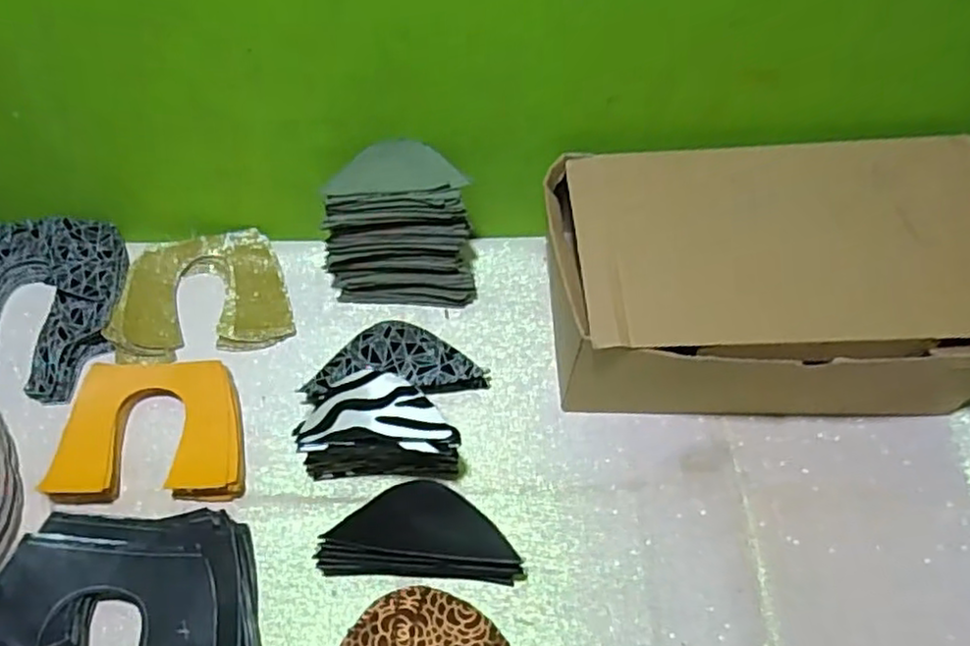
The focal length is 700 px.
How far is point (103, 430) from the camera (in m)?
0.572
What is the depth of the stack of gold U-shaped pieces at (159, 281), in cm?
67.0
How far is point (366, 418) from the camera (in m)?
0.522
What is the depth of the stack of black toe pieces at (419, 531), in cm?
53.6
